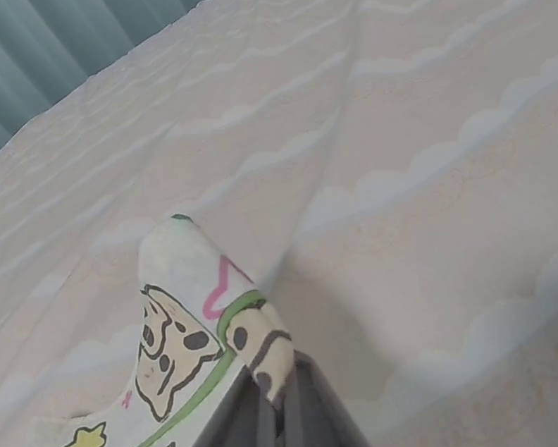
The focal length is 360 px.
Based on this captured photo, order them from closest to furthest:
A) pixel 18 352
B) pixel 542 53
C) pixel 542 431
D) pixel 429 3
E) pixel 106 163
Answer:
pixel 542 431 → pixel 542 53 → pixel 18 352 → pixel 429 3 → pixel 106 163

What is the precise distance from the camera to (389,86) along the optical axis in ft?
0.62

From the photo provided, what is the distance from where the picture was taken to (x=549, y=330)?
0.296ft

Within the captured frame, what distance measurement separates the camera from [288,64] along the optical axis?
0.27 metres

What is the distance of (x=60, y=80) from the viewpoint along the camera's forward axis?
102.6 centimetres

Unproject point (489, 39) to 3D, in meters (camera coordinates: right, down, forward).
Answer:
(0.124, -0.103, 0.178)

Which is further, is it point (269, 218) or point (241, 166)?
point (241, 166)

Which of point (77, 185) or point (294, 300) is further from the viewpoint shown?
point (77, 185)

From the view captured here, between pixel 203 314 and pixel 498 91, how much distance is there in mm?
162

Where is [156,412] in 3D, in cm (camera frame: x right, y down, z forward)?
(-3.9, 6.2, 11.1)

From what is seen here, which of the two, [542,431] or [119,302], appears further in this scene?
[119,302]

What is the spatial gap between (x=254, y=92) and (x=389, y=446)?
0.24m

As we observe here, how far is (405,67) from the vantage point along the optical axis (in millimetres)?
195

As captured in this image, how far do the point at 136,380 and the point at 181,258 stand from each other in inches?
2.36

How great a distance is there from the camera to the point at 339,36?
0.26 metres

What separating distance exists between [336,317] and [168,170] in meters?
0.17

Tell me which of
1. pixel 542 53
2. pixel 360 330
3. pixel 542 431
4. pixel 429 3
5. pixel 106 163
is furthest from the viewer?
pixel 106 163

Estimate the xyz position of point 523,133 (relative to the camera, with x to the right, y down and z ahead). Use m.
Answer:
(0.102, -0.034, 0.132)

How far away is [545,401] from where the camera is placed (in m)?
0.08

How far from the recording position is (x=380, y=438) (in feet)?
0.32

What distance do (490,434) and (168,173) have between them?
0.742ft

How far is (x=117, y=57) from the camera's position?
1.05m

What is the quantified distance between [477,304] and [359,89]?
14.0 centimetres
